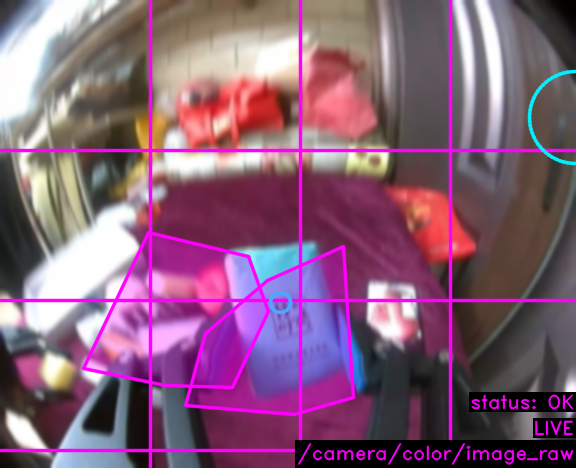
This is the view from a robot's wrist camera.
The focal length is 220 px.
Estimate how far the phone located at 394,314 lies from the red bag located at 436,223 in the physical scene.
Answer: 18.6 inches
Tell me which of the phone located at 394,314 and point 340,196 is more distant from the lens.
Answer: point 340,196
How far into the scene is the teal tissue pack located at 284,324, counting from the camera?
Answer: 3.5 inches
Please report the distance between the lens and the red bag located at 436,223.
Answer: 21.9 inches
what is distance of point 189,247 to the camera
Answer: 15.8 inches
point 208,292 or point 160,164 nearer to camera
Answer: point 208,292
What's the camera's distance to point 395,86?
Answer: 22.5 inches
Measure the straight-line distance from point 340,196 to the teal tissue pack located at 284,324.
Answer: 19.2 inches
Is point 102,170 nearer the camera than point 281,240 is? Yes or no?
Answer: no
